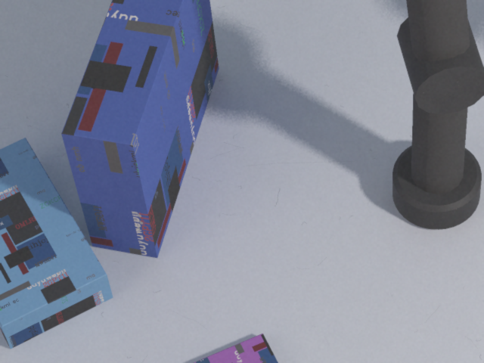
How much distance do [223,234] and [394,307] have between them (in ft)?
0.53

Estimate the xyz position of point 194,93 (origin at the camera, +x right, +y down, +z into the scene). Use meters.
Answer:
(-0.041, -0.077, 1.427)

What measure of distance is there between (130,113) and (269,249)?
195mm

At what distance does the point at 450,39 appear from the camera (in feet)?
3.94

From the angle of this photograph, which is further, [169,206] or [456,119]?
[169,206]

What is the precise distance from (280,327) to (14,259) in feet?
0.75

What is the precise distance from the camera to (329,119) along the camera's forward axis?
1463 mm

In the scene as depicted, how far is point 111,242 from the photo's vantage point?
139.0cm

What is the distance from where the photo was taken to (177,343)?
1345 mm

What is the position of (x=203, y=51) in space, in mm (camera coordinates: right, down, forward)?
(-34, -114, 1431)

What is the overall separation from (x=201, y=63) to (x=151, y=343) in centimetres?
25.6

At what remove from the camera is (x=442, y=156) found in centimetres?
132.3

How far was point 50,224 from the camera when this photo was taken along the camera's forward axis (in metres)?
1.37

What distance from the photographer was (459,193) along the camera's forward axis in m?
1.37

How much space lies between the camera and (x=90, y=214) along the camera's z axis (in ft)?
4.46

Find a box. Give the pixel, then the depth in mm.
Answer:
(41, 252), 1359 mm
